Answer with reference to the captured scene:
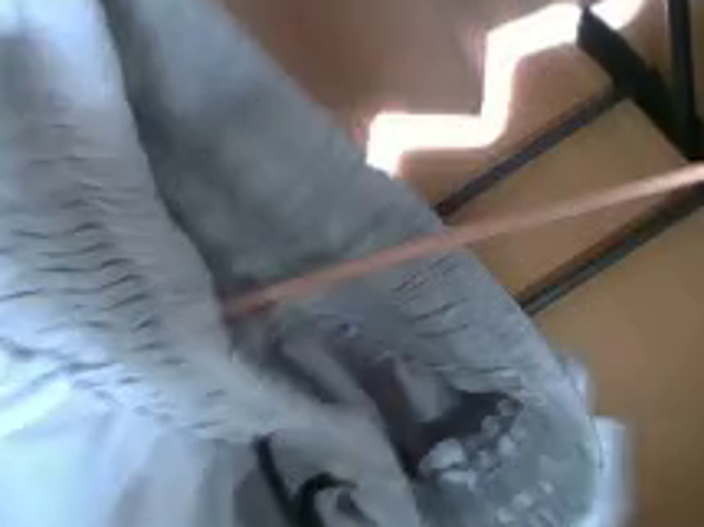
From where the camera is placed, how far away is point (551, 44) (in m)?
1.341

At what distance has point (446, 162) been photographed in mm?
1341

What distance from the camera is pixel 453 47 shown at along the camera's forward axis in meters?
1.228

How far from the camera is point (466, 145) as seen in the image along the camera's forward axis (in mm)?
1342

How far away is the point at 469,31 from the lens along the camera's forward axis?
4.014 feet

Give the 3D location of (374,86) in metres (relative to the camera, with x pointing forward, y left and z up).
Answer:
(1.212, -0.023, 0.204)

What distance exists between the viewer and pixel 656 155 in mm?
1265

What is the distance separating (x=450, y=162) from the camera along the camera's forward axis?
1.339m

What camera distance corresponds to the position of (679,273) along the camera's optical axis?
1213 mm

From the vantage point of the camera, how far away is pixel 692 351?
1.180m

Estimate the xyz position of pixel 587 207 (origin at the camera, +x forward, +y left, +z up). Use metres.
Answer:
(1.262, -0.266, 0.069)

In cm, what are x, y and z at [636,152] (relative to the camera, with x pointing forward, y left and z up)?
(127.6, -32.7, 13.4)
